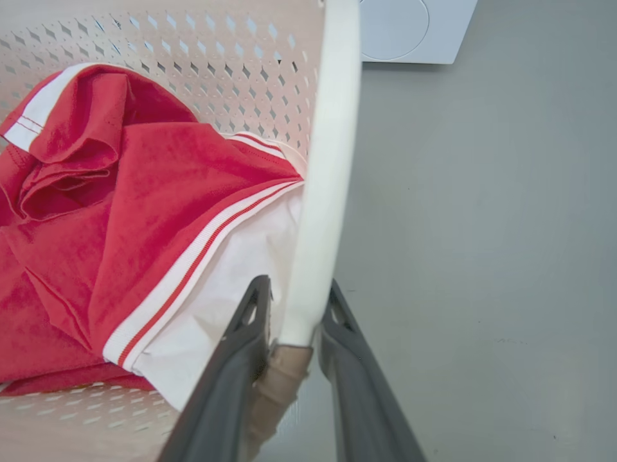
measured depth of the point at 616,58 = 253 mm
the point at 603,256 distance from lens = 205 mm
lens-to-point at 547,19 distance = 277 mm
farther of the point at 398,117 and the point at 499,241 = the point at 398,117
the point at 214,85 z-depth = 207 mm
